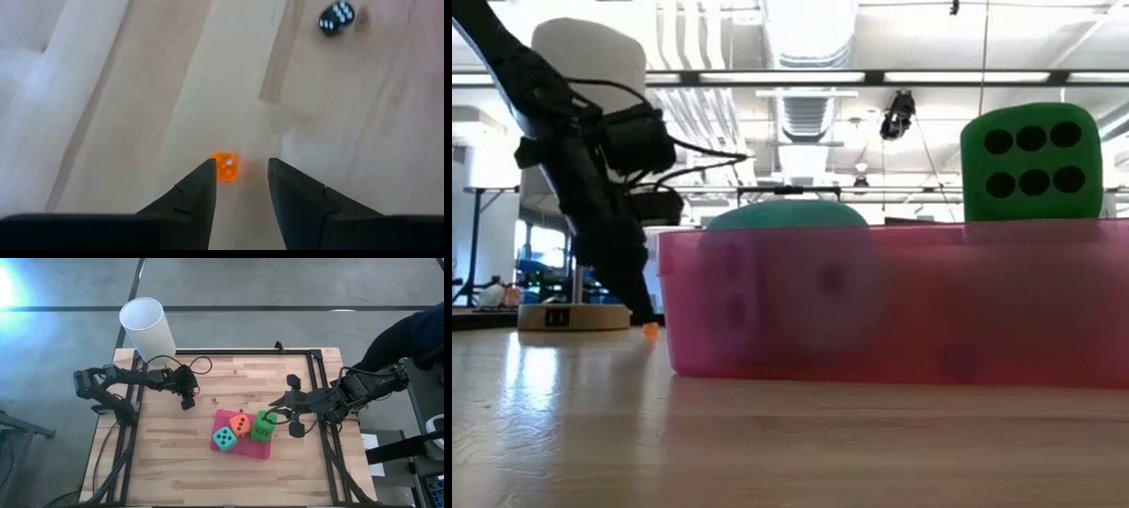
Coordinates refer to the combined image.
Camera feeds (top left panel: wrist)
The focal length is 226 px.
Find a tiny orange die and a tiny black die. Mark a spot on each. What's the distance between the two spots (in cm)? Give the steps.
Tiny orange die: pixel (224, 167), depth ≈ 11.4 cm
Tiny black die: pixel (336, 17), depth ≈ 12.2 cm
Offset in the image plane ≈ 10.2 cm
Depth offset = 12.2 - 11.4 = 0.8 cm
Total distance = √(offset in the image plane² + depth offset²) = √(10.2² + 0.8²) = 10.2 cm
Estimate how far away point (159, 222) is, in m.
0.04
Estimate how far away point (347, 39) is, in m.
0.13
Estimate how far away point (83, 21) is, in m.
0.14
